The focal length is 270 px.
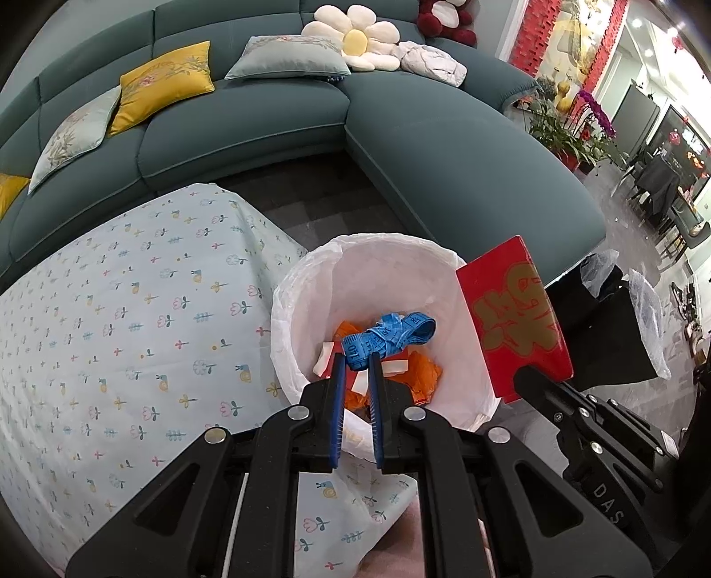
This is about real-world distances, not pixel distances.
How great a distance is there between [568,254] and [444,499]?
0.731 m

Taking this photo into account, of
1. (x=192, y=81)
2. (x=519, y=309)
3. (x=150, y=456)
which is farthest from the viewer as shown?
(x=192, y=81)

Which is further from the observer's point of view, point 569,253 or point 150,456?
point 569,253

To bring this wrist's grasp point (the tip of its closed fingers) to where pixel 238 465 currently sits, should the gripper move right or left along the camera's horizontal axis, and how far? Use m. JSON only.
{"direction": "left", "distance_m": 0.035}

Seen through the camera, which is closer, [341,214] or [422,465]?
[422,465]

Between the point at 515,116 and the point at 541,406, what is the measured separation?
2.008 meters

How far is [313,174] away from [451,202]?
74.0cm

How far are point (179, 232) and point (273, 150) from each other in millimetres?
577

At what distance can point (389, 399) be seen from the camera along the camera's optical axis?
86 mm

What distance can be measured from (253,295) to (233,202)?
173 mm

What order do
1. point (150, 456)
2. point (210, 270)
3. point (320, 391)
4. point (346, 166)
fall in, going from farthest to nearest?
point (346, 166), point (210, 270), point (150, 456), point (320, 391)

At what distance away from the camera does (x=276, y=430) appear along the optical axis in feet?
0.230

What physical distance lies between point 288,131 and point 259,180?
0.350 metres

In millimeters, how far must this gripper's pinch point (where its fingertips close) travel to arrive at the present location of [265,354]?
157

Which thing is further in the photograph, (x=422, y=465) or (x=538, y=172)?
(x=538, y=172)

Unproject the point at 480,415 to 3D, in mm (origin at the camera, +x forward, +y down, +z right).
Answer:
(227, 122, 120)

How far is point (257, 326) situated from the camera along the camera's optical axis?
27.0 centimetres

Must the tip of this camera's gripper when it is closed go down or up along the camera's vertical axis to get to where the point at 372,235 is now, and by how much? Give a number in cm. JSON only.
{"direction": "up", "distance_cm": 9.7}

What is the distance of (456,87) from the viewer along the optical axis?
3.240 feet

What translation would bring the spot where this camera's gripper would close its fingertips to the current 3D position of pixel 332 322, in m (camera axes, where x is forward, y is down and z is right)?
(0.282, 0.015, -0.036)

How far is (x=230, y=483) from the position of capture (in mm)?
61

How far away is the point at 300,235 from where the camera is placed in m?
0.913

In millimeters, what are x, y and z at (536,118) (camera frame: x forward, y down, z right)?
(1170, -1052, 1107)

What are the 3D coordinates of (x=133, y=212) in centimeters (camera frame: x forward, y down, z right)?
(33.6, -13.1, -37.8)

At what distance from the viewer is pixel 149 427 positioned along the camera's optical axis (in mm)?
195

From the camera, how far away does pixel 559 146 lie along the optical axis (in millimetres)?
1118

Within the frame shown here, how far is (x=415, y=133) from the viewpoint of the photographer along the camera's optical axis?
61.2 cm
